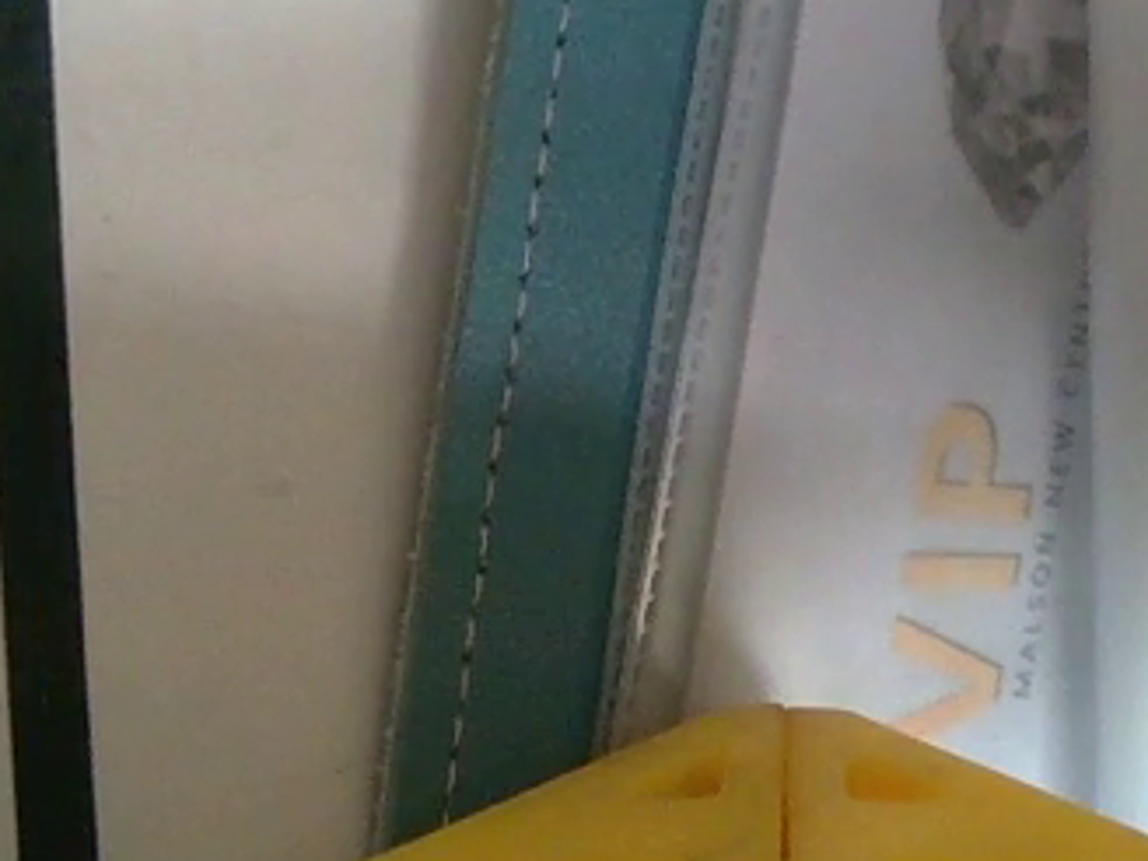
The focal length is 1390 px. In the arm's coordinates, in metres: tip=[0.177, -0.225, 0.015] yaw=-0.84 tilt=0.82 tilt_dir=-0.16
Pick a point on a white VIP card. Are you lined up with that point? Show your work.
White VIP card: at (901, 547)
Going straight down, the gripper lands at: (695, 750)
Gap right in the picture ≈ 0.013 m
Gap up in the picture ≈ 0.014 m
Picture right, in the arm's axes = (cos(yaw), sin(yaw)) = (cos(-0.84), sin(-0.84)) = (0.667, -0.745)
Picture up, in the arm's axes = (-sin(yaw), cos(yaw)) = (0.745, 0.667)
Move = gap right · picture right + gap up · picture up = 0.013 · (0.667, -0.745) + 0.014 · (0.745, 0.667) = (0.019, 0.000) m
Goal = tip + move = (0.177, -0.225) + (0.019, 0.000) = (0.196, -0.225) m
Length of the move = √(0.019² + 0.000²) = 0.019 m
Lined up (within 0.02 m)? 0.019 < 0.02, so yes
